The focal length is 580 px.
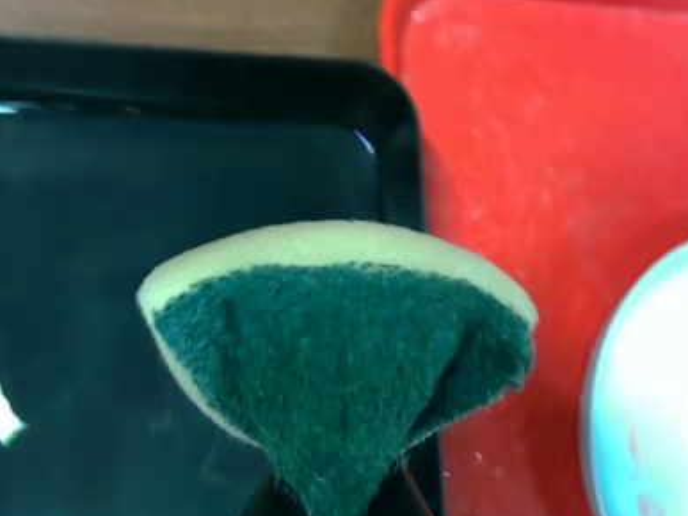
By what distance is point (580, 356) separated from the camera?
0.826ft

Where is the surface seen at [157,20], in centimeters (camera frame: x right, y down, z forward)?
(-7.8, -10.0, 24.1)

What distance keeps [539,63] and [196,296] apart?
9.78 inches

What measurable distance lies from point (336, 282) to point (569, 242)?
0.694 ft

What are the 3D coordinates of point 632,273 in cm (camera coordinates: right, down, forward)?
(13.2, 0.7, 26.5)

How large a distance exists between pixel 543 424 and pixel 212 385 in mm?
201

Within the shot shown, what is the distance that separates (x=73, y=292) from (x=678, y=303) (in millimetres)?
260

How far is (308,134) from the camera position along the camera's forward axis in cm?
24.1

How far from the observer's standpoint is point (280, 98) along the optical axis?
0.741ft

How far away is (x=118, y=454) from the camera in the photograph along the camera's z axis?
204 millimetres

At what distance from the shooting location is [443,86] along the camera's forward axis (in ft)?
0.86

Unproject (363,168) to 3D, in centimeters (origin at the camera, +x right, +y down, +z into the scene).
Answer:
(0.8, -3.8, 24.3)

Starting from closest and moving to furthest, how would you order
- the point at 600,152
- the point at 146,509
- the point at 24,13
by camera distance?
the point at 146,509 < the point at 24,13 < the point at 600,152

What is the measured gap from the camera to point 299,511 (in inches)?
2.83

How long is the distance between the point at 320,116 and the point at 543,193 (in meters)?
0.11

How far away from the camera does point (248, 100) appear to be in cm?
22.6

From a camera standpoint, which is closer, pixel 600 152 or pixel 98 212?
pixel 98 212

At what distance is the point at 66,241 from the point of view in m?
0.21

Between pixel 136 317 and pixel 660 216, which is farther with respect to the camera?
pixel 660 216

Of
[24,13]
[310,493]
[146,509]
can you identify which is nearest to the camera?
[310,493]

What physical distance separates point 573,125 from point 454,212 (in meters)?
0.08

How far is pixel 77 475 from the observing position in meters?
0.20

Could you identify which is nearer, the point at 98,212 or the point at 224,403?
the point at 224,403
